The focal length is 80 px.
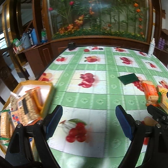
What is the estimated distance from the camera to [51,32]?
1113 mm

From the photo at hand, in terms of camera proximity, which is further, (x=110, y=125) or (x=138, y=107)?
(x=138, y=107)

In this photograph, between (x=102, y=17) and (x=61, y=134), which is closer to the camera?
(x=61, y=134)

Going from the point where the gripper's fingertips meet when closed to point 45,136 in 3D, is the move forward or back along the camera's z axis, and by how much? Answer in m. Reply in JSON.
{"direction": "back", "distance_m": 0.070}

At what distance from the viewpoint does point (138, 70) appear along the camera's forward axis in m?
0.336

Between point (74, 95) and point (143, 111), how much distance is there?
0.763 feet

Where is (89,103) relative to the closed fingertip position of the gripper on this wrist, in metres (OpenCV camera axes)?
(0.009, 0.021, 0.104)

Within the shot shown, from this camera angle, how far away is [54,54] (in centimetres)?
135.1

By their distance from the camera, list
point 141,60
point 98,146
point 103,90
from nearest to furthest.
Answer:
point 98,146
point 103,90
point 141,60

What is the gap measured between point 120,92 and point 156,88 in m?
0.171

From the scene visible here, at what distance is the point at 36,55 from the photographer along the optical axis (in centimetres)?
121.5

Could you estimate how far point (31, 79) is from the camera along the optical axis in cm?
162.7

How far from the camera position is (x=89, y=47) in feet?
1.966

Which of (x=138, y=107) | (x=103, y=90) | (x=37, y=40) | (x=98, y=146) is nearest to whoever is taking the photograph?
(x=98, y=146)

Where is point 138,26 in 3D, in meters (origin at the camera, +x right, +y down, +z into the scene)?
(0.905, -0.993, 0.838)

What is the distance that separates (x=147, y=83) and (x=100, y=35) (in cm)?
111.2

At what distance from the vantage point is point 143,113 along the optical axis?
0.589ft

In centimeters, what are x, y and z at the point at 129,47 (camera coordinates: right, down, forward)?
(75.4, -61.1, 106.4)

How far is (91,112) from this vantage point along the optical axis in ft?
0.694

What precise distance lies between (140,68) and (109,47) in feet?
1.052

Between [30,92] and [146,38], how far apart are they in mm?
1655

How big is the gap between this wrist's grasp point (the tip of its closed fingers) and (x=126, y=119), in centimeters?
6.8

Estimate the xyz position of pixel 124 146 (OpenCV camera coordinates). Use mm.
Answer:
(94, 149, 126)

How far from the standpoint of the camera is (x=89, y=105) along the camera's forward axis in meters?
0.228

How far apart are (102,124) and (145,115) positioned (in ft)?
0.460

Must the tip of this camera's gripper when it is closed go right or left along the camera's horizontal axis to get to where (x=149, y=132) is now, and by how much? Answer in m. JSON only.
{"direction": "right", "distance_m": 0.059}

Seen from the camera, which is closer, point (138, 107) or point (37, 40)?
point (138, 107)
